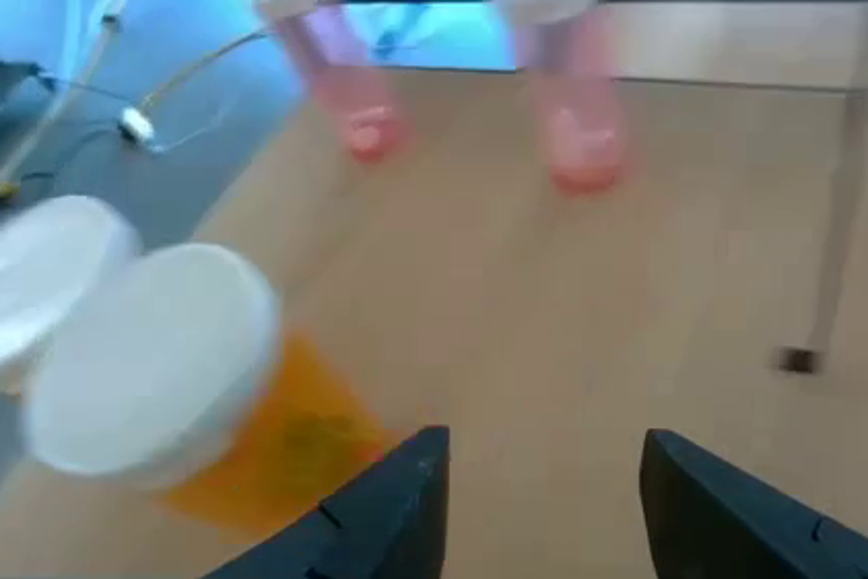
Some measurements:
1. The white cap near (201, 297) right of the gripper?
nope
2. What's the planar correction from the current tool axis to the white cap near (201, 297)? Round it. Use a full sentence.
To center the white cap near (201, 297) on the tool axis, the gripper moves 6 centimeters left and 2 centimeters up.
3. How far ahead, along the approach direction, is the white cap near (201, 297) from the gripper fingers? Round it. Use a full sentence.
Measured along the approach axis, the fingertips are short of the white cap near (201, 297) by 2 centimeters.
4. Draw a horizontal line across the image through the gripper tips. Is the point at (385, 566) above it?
Nope.
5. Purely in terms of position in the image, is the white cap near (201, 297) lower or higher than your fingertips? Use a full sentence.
The white cap near (201, 297) is higher in the image.
